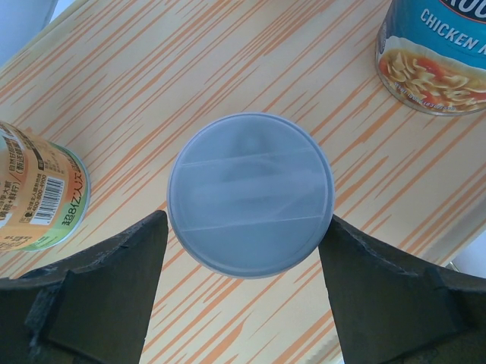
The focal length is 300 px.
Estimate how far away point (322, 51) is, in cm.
19.7
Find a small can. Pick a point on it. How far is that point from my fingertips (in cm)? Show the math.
Where the fingertips would meet: pixel (241, 215), depth ≈ 14.9 cm
Small can: pixel (44, 181), depth ≈ 16.1 cm
Ahead = object depth − fingertip depth = 16.1 − 14.9 = 1.2 cm
Right of the fingertips ≈ -10.8 cm
Down from the fingertips ≈ -1.7 cm
Distance = √(ahead² + right² + down²) = √(1.2² + (-10.8)² + (-1.7)²) = 11.0 cm
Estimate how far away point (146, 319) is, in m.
0.115
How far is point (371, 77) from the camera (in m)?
0.191
